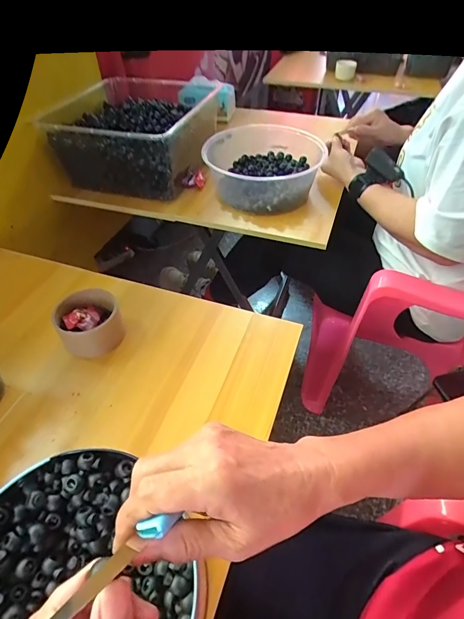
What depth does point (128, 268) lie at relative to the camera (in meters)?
1.373

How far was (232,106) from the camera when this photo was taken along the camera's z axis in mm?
1074

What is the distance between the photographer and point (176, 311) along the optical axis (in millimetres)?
547

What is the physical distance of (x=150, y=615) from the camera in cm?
20.6

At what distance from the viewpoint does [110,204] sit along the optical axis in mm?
772

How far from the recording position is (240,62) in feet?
5.981

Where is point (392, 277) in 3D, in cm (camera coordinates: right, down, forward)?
(28.3, -5.6, 64.8)

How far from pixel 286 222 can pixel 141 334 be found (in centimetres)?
35.2

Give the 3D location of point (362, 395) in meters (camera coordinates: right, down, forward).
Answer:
(0.363, 0.238, 1.023)

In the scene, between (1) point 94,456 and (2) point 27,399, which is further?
(2) point 27,399

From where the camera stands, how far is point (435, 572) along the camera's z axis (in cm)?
34.2

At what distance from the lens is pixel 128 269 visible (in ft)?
4.507

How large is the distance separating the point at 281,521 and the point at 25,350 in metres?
0.430

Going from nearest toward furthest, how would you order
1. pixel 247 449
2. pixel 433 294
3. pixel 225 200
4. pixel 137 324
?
pixel 247 449 < pixel 137 324 < pixel 433 294 < pixel 225 200

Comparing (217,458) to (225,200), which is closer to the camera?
(217,458)

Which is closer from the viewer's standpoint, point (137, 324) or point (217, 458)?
point (217, 458)

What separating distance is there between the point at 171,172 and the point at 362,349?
75.4cm

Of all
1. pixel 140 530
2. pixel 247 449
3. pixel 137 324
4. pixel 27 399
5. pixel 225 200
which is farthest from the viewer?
pixel 225 200

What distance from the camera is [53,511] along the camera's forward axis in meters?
0.312

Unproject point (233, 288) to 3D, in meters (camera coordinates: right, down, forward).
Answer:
(0.005, -0.060, 1.055)

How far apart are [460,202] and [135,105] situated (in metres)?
0.626

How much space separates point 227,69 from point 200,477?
5.990 feet

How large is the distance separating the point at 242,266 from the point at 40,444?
27.31 inches
